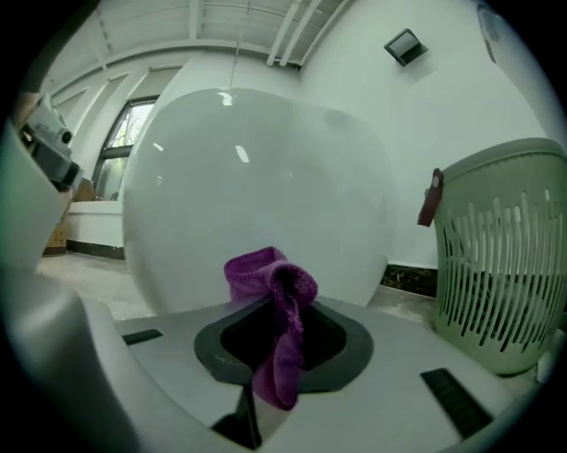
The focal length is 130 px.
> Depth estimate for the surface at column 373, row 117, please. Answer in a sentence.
The surface at column 373, row 117 lies at roughly 31.7 cm from the camera.
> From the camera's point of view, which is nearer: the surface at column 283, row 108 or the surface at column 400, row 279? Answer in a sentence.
Checking the surface at column 283, row 108 against the surface at column 400, row 279, the one with less depth is the surface at column 283, row 108.
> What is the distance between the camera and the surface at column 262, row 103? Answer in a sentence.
The surface at column 262, row 103 appears at a camera distance of 21.0 cm.
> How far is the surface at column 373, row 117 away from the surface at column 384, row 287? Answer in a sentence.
From the surface at column 373, row 117 to the surface at column 384, row 287 it is 63.8 cm.
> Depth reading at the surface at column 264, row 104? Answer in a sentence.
Relative to the camera, the surface at column 264, row 104 sits at a depth of 21.2 cm.
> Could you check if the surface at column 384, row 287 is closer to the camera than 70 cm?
Yes
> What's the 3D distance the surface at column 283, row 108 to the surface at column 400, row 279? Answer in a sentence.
A straight line from the surface at column 283, row 108 to the surface at column 400, row 279 would be 65.6 cm long.
